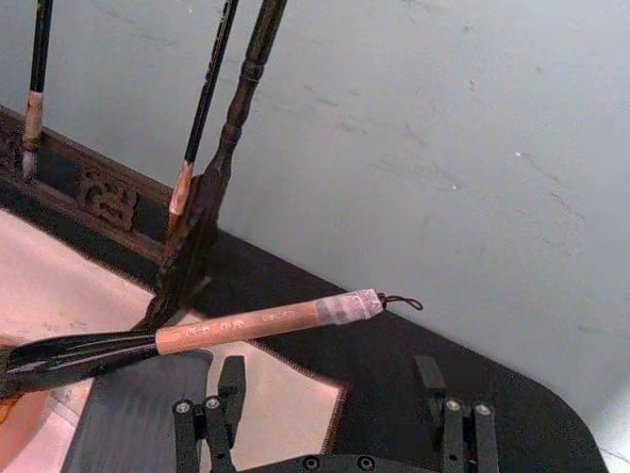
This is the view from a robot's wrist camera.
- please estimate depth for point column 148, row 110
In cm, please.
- The camera is 46.8cm from point column 148, row 110.
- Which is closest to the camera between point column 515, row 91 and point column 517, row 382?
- Point column 515, row 91 is closer to the camera.
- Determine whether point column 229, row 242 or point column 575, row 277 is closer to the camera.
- The closer one is point column 575, row 277.
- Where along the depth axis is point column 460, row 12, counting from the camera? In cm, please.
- It's 35.8cm away.
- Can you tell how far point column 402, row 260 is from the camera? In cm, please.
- Looks like 45.0cm.
